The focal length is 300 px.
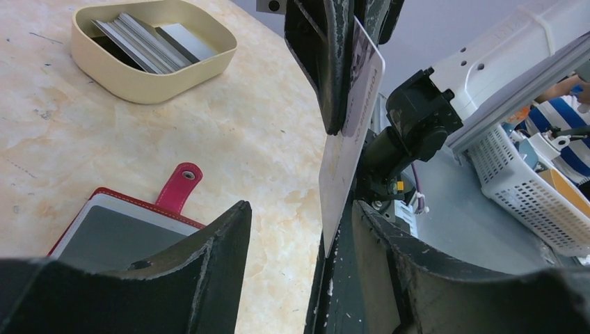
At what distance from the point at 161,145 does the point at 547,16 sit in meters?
0.405

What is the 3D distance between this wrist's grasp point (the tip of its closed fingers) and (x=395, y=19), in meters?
0.118

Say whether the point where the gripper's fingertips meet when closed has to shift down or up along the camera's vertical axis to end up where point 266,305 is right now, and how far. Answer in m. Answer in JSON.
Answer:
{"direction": "down", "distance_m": 0.093}

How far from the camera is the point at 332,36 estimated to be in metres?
0.113

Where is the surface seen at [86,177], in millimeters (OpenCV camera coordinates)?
(-162, 8, 225)

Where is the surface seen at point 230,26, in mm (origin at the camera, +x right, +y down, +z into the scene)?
(-119, -242, 513)

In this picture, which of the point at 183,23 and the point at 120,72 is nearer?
the point at 120,72

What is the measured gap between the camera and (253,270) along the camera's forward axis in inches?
10.06

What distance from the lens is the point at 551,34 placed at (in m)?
0.305

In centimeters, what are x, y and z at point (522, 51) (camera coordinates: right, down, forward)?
(23.7, -12.4, 31.7)

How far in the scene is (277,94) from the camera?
0.456 metres

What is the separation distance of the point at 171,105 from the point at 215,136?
5.6 centimetres

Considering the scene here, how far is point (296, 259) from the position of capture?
28.7 centimetres

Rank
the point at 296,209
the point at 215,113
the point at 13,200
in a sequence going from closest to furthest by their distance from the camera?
the point at 13,200, the point at 296,209, the point at 215,113

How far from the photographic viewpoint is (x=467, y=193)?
0.621m

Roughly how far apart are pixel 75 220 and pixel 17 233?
0.032 meters

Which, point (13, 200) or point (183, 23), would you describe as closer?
point (13, 200)

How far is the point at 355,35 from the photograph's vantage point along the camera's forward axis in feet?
0.372

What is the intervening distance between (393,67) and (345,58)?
0.626 meters

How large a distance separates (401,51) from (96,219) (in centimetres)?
65.1

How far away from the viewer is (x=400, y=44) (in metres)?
0.649

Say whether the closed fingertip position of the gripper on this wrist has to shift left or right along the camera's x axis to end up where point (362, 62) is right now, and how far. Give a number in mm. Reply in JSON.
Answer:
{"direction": "right", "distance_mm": 23}

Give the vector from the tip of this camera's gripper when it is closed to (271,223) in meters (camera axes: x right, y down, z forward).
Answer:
(-0.028, 0.036, 0.148)

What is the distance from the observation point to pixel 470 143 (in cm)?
72.9

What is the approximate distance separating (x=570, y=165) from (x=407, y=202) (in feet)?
4.069

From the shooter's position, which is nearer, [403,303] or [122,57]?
[403,303]

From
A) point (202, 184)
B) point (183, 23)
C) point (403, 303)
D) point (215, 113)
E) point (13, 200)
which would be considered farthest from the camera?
point (183, 23)
